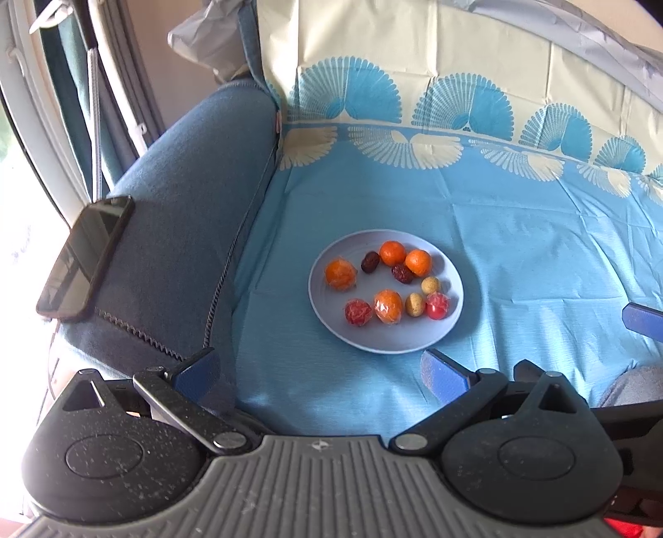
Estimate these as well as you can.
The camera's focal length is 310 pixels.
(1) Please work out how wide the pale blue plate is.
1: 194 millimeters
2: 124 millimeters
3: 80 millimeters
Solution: 1
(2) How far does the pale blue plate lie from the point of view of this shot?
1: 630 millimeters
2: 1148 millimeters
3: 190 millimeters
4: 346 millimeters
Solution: 4
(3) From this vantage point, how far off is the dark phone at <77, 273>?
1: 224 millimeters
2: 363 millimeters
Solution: 1
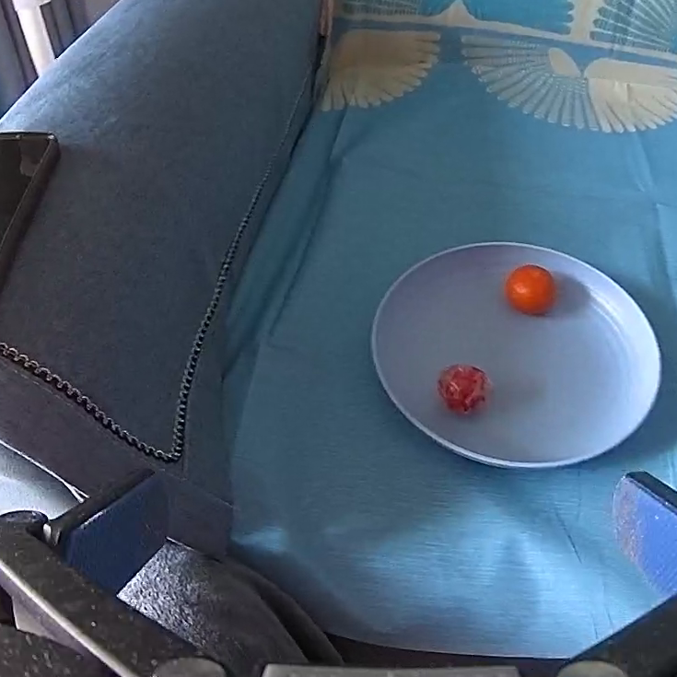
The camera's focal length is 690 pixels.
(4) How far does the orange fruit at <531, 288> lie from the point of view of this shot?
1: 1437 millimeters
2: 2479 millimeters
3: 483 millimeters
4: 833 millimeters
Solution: 3
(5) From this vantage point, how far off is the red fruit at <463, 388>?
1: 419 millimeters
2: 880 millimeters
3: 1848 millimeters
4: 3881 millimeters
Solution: 1
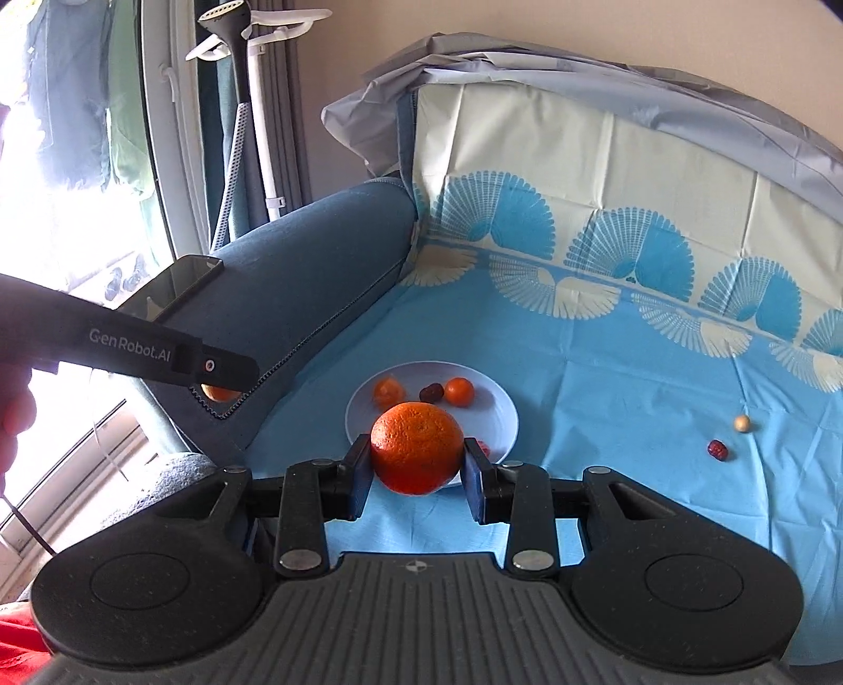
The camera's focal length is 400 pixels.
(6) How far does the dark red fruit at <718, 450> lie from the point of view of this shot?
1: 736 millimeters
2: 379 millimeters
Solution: 2
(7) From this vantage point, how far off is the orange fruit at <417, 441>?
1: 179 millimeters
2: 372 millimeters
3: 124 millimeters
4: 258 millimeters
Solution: 3
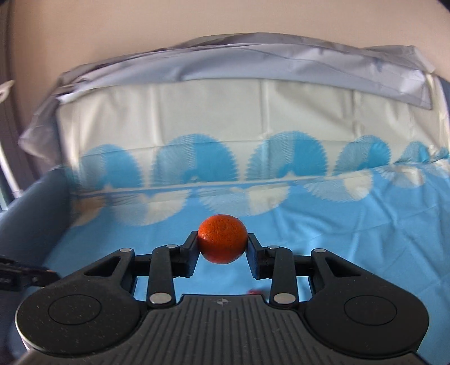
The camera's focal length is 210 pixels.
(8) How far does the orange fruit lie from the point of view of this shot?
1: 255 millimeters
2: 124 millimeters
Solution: 2
